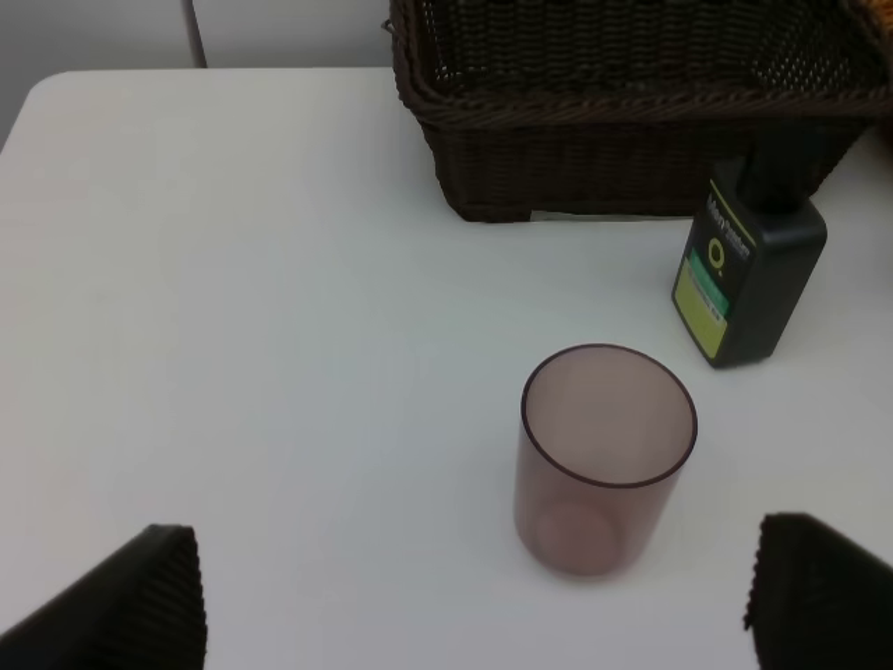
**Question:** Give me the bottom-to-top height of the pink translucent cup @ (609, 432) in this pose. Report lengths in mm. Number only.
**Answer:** 90

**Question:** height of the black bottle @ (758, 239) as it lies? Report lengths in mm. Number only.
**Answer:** 135

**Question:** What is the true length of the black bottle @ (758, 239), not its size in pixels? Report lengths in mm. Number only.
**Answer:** 136

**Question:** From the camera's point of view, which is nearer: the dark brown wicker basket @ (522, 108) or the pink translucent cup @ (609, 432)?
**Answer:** pink translucent cup

